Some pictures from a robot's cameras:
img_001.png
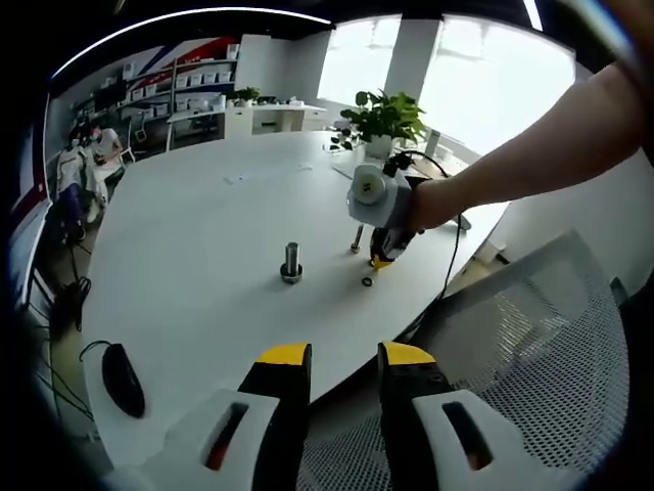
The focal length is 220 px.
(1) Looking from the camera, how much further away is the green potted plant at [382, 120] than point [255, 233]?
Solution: 0.444 meters
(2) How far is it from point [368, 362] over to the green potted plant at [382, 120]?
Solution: 0.965 meters
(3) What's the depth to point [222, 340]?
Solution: 0.241 meters
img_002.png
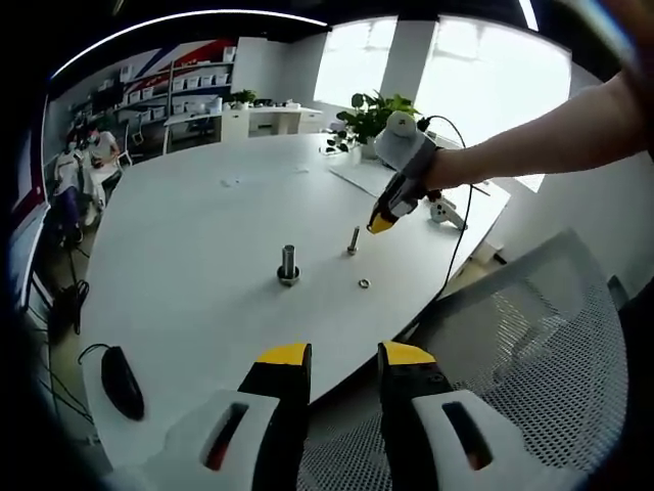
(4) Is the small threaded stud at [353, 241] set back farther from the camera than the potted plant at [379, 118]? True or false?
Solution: false
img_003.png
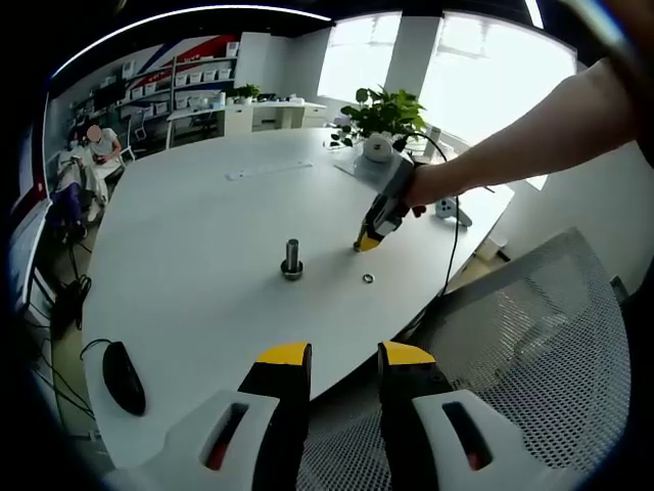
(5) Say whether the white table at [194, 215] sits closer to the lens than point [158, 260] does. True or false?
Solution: false
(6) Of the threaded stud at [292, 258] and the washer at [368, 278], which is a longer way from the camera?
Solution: the washer
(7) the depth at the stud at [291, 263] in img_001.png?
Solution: 0.320 meters
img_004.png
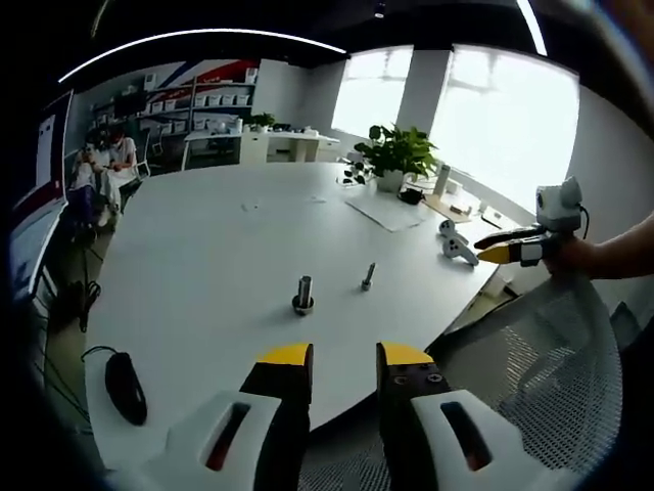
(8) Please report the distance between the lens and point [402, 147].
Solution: 0.930 meters
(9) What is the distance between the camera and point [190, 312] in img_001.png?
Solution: 0.255 meters
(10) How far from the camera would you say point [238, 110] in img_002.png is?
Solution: 2.382 meters
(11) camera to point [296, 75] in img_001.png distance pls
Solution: 3.959 meters
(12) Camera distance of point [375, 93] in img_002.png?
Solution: 2.794 meters
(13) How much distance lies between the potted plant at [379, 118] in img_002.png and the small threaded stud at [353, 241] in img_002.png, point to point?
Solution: 0.759 meters
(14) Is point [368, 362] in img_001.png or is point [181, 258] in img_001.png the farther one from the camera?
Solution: point [181, 258] in img_001.png
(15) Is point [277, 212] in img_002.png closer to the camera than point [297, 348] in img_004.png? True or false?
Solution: false
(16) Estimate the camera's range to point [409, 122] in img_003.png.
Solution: 0.881 meters
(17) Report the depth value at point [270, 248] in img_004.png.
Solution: 0.480 meters
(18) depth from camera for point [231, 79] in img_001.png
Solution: 3.515 meters
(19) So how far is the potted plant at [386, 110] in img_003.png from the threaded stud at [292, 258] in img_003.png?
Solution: 0.872 meters
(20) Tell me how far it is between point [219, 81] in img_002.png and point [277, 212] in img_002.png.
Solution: 5.608 meters
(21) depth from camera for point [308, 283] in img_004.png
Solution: 0.320 meters
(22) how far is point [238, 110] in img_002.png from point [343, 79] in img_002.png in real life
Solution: 2.027 meters
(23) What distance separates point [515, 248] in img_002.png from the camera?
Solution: 1.912 meters
